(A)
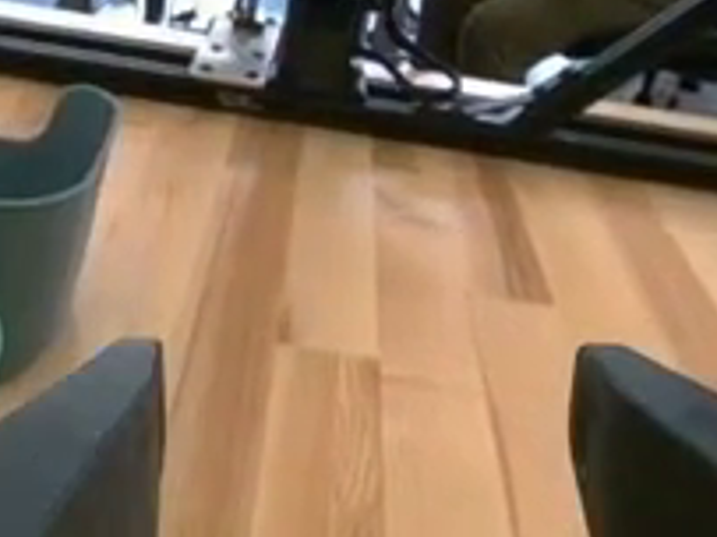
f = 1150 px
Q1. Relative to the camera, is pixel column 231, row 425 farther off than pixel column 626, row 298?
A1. No

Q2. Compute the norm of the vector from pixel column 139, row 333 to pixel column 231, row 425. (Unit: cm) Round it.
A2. Roughly 7 cm

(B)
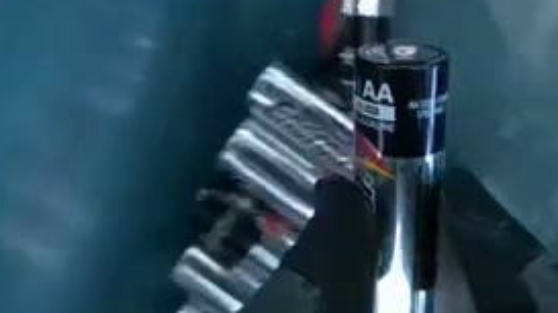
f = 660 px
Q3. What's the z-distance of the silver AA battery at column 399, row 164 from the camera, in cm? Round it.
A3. Roughly 9 cm

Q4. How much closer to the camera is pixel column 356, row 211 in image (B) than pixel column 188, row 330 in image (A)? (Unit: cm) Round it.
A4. 39 cm

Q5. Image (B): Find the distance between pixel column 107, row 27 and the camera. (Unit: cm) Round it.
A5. Roughly 15 cm

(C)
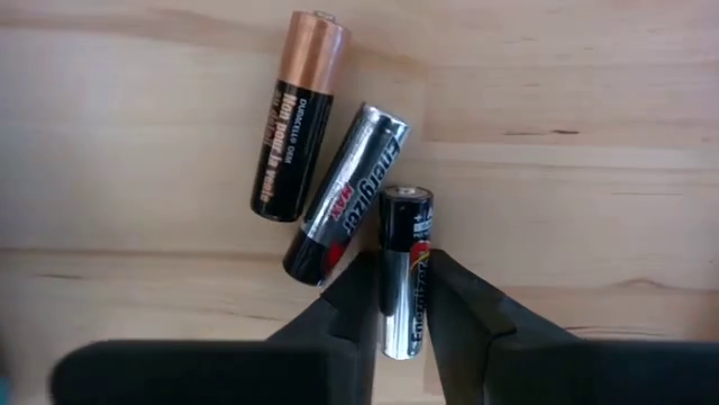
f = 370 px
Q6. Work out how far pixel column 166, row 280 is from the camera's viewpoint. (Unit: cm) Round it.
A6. Roughly 10 cm

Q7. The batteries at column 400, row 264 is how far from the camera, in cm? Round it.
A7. Roughly 8 cm

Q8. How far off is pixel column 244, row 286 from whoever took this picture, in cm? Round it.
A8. Roughly 10 cm

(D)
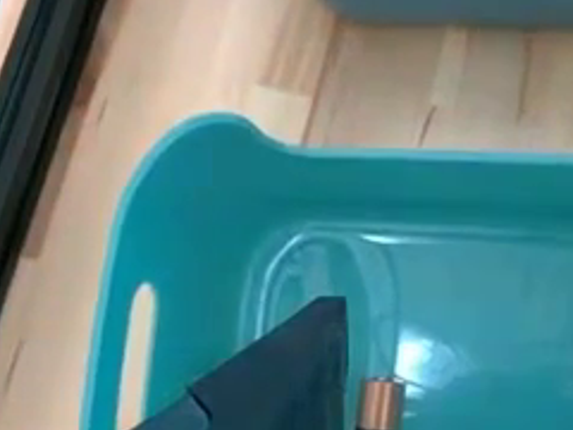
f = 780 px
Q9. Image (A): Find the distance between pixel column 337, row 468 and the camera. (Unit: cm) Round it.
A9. Roughly 41 cm

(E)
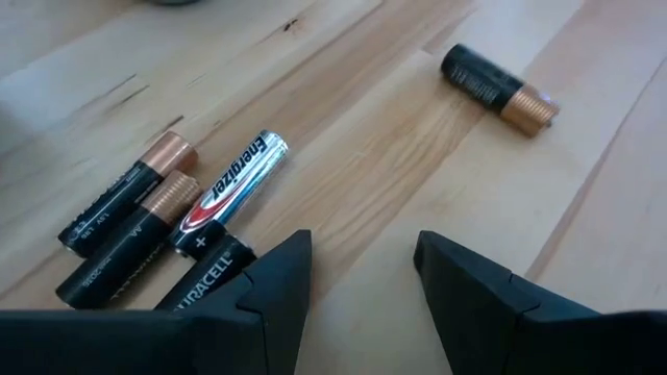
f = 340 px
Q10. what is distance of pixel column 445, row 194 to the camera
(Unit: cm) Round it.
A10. Roughly 12 cm

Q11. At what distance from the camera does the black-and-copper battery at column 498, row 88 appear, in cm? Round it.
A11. Roughly 13 cm

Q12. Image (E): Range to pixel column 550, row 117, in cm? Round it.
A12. Roughly 12 cm

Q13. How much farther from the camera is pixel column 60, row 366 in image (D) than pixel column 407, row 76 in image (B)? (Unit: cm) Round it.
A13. 21 cm

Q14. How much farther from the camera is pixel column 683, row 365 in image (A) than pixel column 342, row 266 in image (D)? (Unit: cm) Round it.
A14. 25 cm

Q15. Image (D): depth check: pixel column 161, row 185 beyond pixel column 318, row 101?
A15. No

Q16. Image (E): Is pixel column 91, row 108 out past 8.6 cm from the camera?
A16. Yes

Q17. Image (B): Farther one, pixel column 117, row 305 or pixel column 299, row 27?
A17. Pixel column 117, row 305

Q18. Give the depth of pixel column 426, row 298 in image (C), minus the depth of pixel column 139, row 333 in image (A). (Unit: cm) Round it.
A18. -37 cm

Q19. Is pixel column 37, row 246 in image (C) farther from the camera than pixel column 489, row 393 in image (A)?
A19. No

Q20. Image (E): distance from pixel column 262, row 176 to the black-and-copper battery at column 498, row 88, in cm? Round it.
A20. Roughly 10 cm

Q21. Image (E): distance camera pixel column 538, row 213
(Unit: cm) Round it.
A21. Roughly 12 cm

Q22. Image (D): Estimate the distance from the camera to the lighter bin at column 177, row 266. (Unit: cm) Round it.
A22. Roughly 25 cm

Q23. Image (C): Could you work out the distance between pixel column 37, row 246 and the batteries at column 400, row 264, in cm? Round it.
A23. Roughly 9 cm

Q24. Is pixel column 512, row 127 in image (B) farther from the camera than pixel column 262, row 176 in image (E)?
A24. Yes

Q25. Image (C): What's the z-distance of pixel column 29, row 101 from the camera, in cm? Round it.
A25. Roughly 8 cm

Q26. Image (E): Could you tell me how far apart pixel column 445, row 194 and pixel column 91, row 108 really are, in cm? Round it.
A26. Roughly 15 cm

